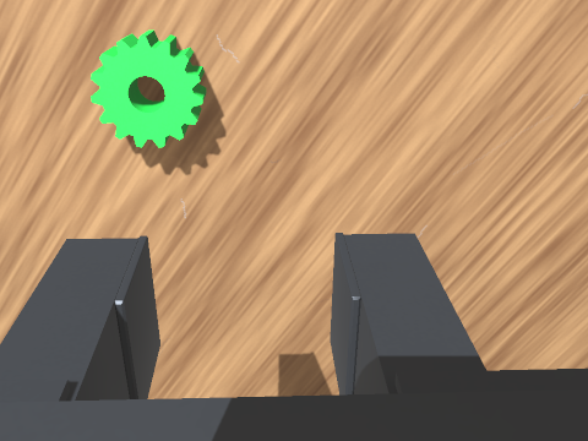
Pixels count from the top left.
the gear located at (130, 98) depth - 17.4 centimeters
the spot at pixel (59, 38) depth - 17.9 centimeters
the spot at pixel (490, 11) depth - 18.4 centimeters
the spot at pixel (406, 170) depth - 20.5 centimeters
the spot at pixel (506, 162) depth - 20.6 centimeters
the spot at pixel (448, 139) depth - 20.1 centimeters
